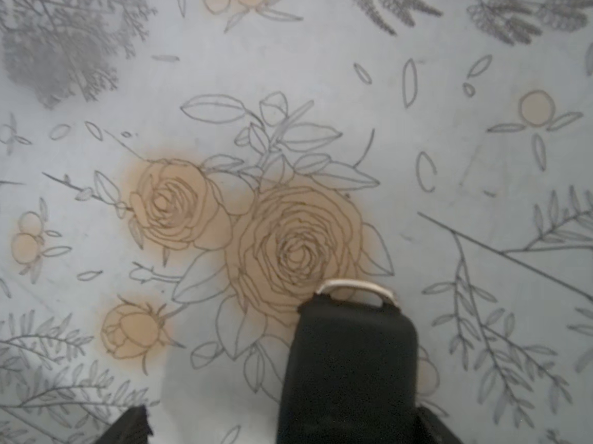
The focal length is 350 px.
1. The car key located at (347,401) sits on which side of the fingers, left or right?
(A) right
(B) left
(A) right
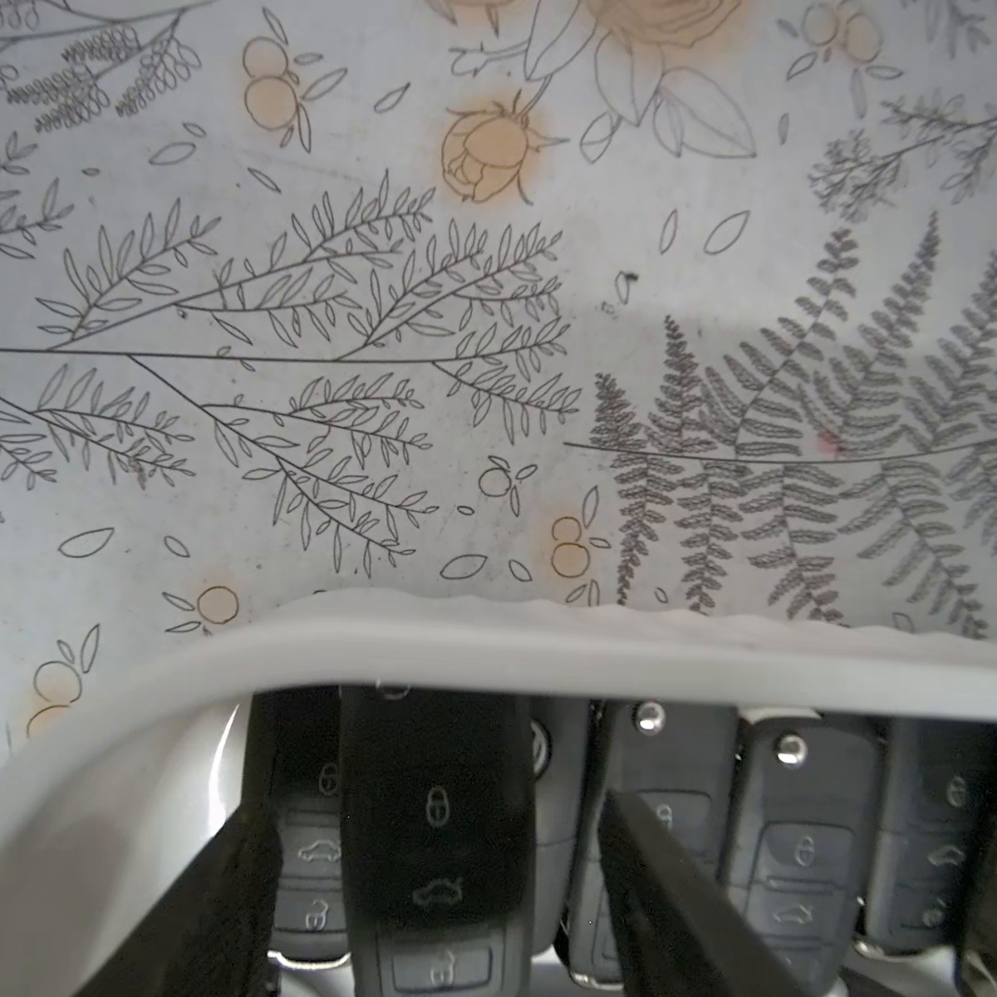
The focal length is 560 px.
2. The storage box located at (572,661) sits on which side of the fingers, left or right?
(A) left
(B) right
(B) right
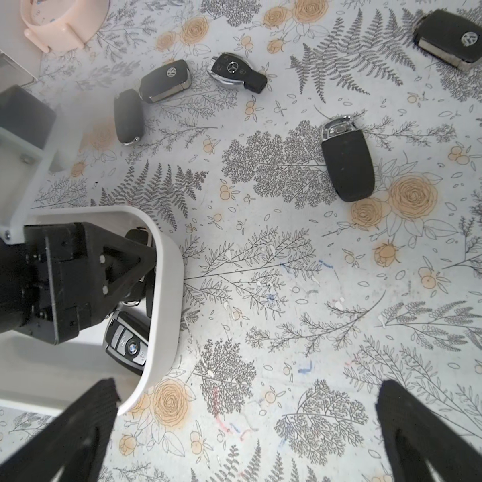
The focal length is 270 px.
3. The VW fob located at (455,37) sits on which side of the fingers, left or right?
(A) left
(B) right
(B) right
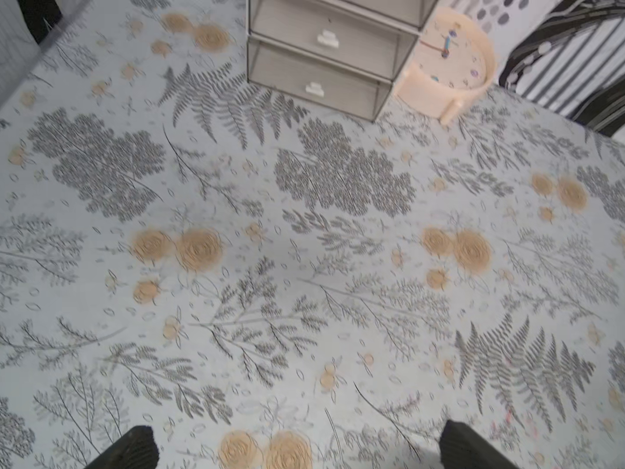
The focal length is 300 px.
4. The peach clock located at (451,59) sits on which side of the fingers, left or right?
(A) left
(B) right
(B) right
